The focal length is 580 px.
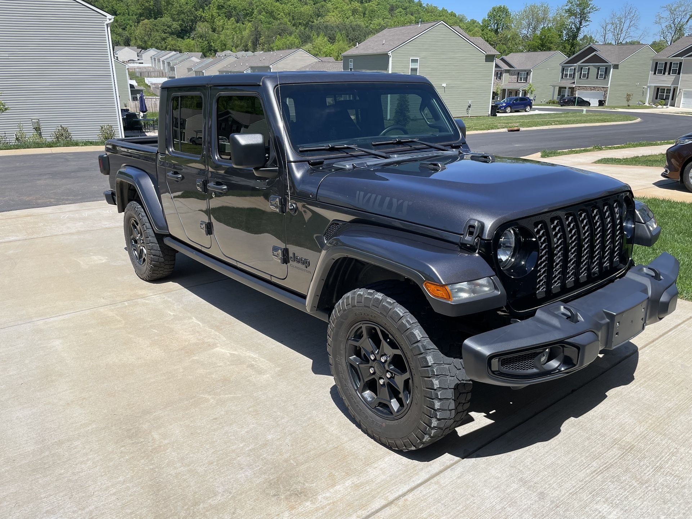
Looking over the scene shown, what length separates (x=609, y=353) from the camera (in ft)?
14.0

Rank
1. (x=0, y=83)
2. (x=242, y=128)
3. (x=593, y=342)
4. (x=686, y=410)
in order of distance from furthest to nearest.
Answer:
(x=0, y=83) > (x=242, y=128) > (x=686, y=410) > (x=593, y=342)

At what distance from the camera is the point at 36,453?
3.21 meters

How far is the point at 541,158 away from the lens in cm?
1591

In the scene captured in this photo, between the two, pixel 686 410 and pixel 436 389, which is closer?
pixel 436 389

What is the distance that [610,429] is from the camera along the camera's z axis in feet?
11.0

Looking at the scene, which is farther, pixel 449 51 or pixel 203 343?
pixel 449 51

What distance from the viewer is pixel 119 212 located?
6957 mm

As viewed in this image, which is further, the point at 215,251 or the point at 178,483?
the point at 215,251

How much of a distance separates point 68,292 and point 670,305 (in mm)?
5225

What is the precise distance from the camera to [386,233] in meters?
3.11

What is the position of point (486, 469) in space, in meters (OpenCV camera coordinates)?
(0.73, 1.09, 3.02)

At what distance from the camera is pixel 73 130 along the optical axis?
25.5 metres

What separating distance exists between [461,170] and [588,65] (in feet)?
246

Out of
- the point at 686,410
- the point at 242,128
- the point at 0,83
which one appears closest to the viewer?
the point at 686,410

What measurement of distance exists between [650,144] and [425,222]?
64.1 feet

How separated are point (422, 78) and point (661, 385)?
9.41 ft

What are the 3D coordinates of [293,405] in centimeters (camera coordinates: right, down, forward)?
(-33, 92, 366)

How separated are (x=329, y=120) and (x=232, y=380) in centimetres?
191

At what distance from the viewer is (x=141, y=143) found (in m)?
6.60

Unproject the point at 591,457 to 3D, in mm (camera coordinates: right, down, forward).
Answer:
(1306, 1055, 3080)

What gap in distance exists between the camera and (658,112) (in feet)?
166

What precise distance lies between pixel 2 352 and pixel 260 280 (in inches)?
83.2
